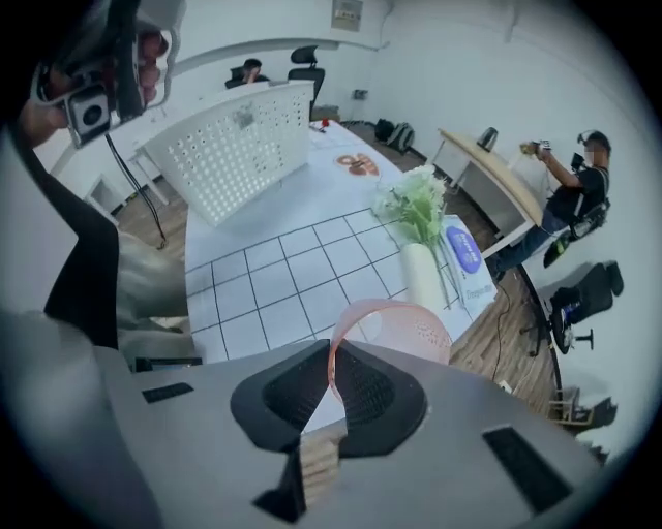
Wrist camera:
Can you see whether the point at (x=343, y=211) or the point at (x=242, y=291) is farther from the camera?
point at (x=343, y=211)
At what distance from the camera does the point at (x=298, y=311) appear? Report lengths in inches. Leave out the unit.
9.2
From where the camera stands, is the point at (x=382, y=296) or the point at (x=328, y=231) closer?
point at (x=382, y=296)
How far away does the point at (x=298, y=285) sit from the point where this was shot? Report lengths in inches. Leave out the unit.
9.9
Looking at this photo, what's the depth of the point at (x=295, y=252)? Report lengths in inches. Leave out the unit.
10.9
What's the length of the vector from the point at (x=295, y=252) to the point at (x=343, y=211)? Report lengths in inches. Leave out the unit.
5.5
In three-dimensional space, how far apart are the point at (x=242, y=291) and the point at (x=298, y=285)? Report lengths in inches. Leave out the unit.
3.8
